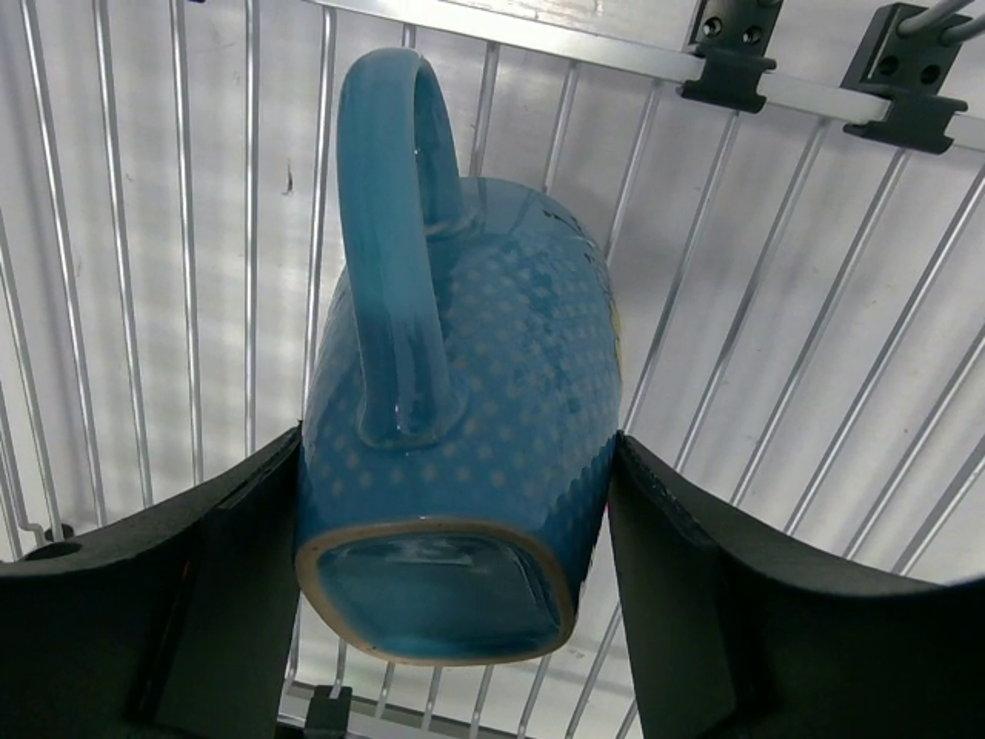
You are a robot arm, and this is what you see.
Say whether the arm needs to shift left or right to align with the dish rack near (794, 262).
Right
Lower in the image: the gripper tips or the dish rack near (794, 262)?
The gripper tips
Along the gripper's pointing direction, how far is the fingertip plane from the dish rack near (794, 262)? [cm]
Roughly 9.8 cm
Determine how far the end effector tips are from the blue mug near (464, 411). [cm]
Roughly 4.9 cm
